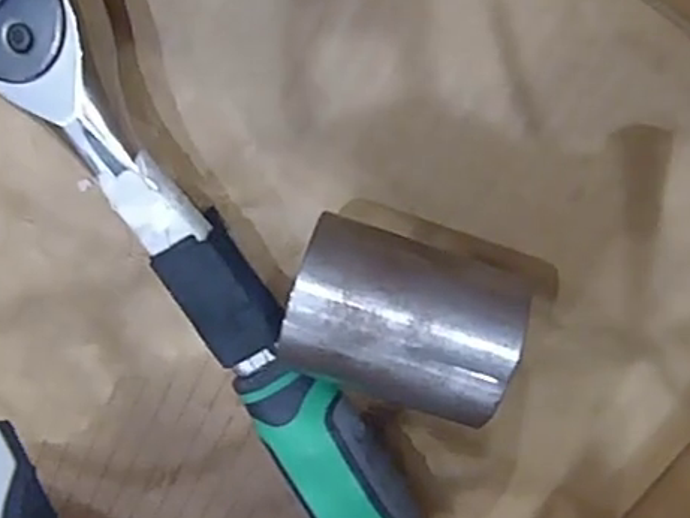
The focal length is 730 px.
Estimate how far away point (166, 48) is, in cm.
16.7
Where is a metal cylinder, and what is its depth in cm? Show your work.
Location: (418, 328)
Endpoints: (294, 286), (519, 360)
Size in the image = √((519 − 294)² + (360 − 286)²) = 237 px
Physical size ≈ 5.2 cm
Distance = focal length × physical size ÷ size in the image = 730 × 5.2 ÷ 237 = 16.0 cm
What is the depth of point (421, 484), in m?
0.218
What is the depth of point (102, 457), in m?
0.218
